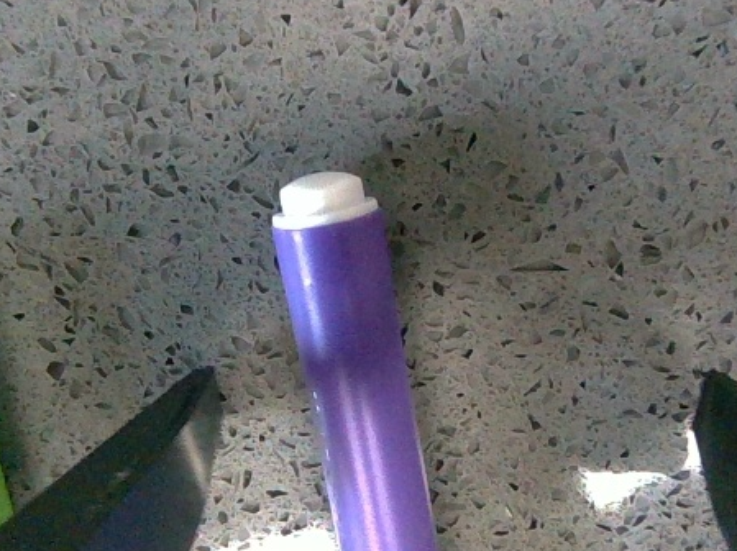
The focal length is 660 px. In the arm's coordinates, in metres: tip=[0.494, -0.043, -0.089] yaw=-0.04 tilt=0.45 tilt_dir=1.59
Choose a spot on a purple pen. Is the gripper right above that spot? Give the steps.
Purple pen: at (334, 258)
Where the gripper would land: (447, 392)
Error right in the image ≈ -0.017 m
Error up in the image ≈ 0.022 m
Image right, in the arm's axes = (cos(yaw), sin(yaw)) = (cos(-0.04), sin(-0.04)) = (0.999, -0.040)
Image up, in the arm's axes = (-sin(yaw), cos(yaw)) = (0.040, 0.999)
Move = error right × image right + error up × image up = -0.017 × (0.999, -0.040) + 0.022 × (0.040, 0.999) = (-0.016, 0.023) m
Target = tip + move = (0.494, -0.043) + (-0.016, 0.023) = (0.478, -0.020) m
Distance to move = √((-0.016)² + 0.023²) = 0.028 m
Lined up (within 0.02 m)? 0.028 ≥ 0.02, so no
